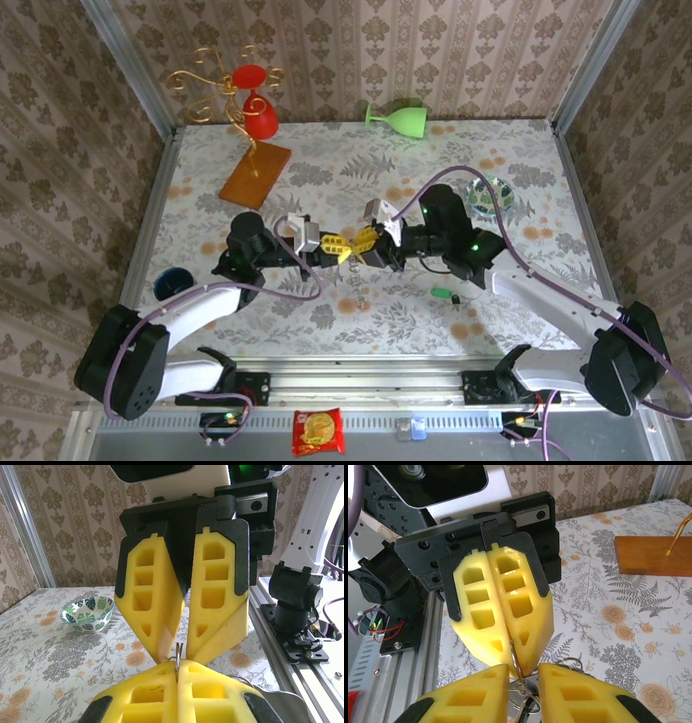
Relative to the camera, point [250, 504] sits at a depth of 12.0 cm.
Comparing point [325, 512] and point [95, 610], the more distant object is point [95, 610].
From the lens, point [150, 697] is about 7.3 cm away.
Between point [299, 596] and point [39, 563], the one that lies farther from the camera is point [39, 563].
